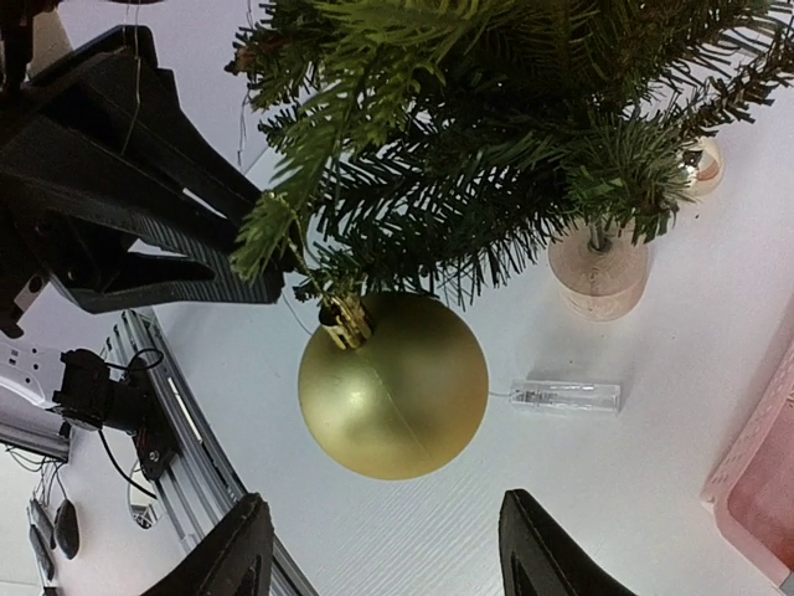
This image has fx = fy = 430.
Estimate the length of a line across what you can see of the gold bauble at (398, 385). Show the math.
Real span: about 5.5 cm
Opposite edges: (313, 439), (475, 337)
Span in pixels = sqrt((475 - 313)^2 + (439 - 337)^2) = 191 px
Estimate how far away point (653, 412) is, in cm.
25.4
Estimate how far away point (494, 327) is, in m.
0.343
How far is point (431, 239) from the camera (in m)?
0.143
